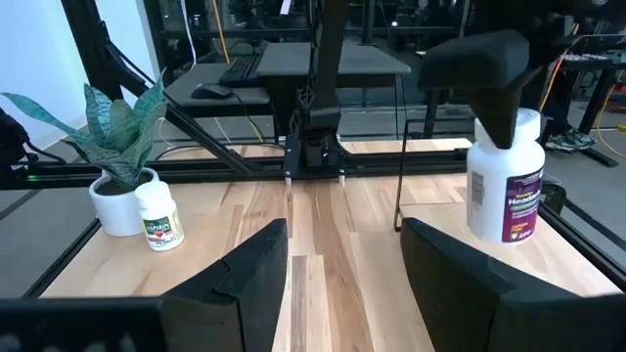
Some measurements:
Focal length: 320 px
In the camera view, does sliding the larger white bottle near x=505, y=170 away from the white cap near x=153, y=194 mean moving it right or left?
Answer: right
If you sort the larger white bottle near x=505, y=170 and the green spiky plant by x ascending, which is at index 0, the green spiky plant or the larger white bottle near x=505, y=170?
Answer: the green spiky plant
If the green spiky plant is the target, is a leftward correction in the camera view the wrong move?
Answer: no
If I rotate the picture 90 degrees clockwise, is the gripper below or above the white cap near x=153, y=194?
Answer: below
